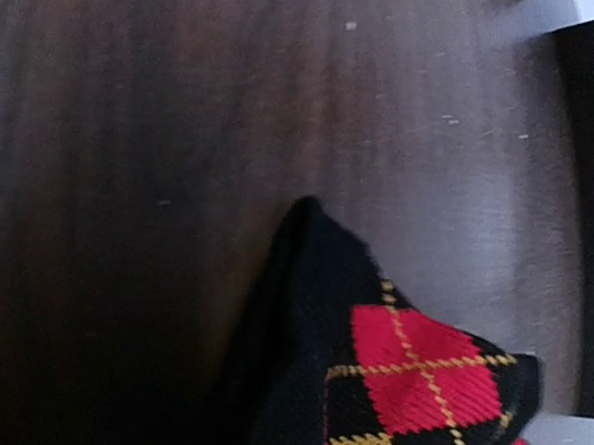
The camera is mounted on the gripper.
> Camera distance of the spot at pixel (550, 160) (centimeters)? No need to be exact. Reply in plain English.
The camera sees the spot at pixel (550, 160) at a depth of 28 centimeters.
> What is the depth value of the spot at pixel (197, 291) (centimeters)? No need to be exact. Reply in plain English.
In camera coordinates, the spot at pixel (197, 291) has a depth of 9 centimeters.
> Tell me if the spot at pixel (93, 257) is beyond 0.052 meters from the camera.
Yes
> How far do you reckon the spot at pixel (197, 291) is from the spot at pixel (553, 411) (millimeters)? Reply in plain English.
The direct distance between the spot at pixel (197, 291) and the spot at pixel (553, 411) works out to 286 millimeters.
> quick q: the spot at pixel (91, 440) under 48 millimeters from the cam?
No
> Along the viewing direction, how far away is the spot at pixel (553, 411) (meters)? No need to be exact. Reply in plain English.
Seen from the camera, the spot at pixel (553, 411) lies at a depth of 0.26 meters.
